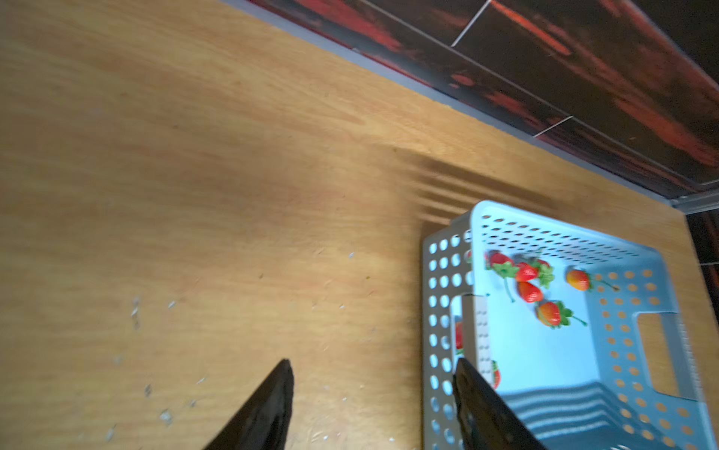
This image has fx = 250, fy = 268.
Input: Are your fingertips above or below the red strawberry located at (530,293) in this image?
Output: below
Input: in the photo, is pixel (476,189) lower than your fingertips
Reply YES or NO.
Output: NO
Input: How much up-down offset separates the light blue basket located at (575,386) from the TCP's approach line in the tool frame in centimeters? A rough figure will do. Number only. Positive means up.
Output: -21
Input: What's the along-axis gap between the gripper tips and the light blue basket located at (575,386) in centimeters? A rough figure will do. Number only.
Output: 12
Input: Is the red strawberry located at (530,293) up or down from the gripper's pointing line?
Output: down
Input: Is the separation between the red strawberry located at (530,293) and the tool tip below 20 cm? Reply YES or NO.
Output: NO
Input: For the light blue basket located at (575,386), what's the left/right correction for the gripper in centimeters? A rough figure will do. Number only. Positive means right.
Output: +25
